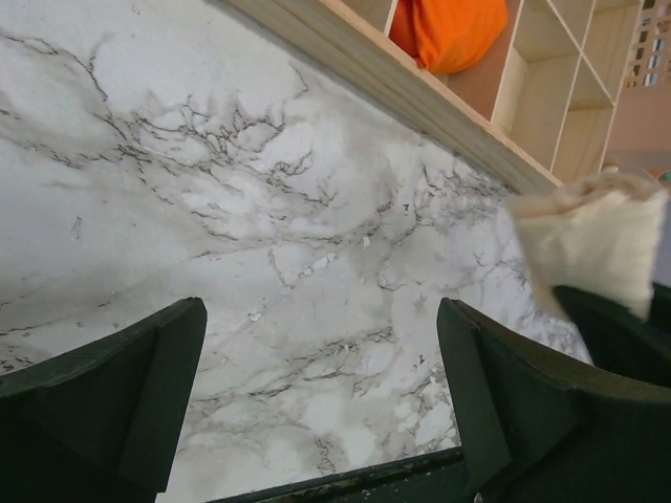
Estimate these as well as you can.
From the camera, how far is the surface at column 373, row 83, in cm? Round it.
24 centimetres
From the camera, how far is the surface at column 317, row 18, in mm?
189 millimetres
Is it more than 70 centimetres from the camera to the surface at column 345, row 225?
no
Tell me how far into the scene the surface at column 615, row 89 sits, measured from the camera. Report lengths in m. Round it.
0.42 metres
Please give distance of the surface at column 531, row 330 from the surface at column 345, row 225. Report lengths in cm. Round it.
34 centimetres
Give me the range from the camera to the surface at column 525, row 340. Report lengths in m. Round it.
0.10 metres
